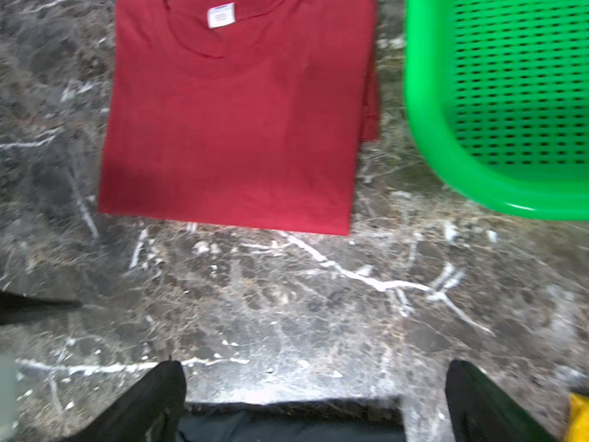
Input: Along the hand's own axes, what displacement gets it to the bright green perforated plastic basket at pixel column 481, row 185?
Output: Right by 0.085 m, up by 0.032 m and forward by 0.071 m.
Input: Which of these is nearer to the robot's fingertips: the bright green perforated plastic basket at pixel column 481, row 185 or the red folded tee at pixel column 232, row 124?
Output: The bright green perforated plastic basket.
